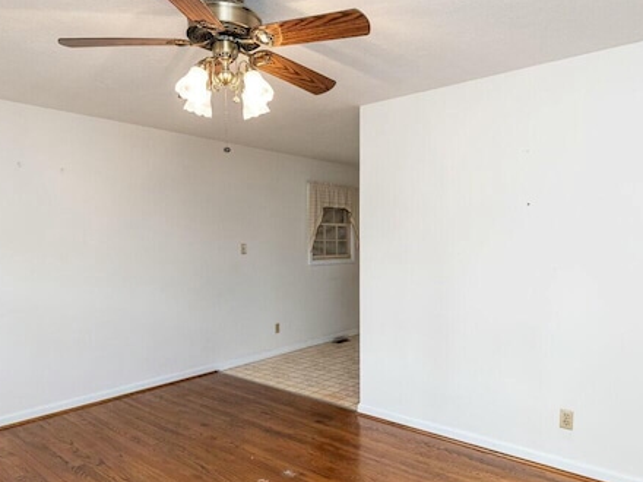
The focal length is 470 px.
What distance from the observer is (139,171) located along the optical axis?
4124mm

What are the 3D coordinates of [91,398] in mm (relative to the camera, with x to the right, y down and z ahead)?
(-1859, 1269, 3801)

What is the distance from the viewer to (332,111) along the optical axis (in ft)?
11.8

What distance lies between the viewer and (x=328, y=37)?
5.50 ft

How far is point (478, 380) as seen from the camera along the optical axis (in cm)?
294

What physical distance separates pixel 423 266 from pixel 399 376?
0.81 metres

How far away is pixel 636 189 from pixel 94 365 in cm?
399

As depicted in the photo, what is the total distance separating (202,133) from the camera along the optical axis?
4413 millimetres

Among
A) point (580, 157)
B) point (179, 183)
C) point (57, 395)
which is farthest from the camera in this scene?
point (179, 183)

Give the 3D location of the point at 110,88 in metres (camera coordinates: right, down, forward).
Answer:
(-1.38, -1.00, 3.08)

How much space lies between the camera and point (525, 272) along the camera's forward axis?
2.75 m

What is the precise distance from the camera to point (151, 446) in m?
2.97

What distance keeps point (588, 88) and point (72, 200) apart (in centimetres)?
367

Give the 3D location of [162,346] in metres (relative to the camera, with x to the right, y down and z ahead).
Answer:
(-1.45, 0.97, 4.29)

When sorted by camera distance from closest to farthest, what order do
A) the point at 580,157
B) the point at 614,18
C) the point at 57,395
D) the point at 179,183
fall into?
1. the point at 614,18
2. the point at 580,157
3. the point at 57,395
4. the point at 179,183

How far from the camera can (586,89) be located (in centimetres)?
254

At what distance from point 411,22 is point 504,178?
1.17 m

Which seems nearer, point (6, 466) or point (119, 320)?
point (6, 466)

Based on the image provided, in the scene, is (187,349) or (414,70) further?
(187,349)

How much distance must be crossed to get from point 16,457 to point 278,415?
1.64 metres

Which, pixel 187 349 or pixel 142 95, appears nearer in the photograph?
pixel 142 95

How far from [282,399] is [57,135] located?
108 inches

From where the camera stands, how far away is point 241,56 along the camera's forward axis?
203 centimetres
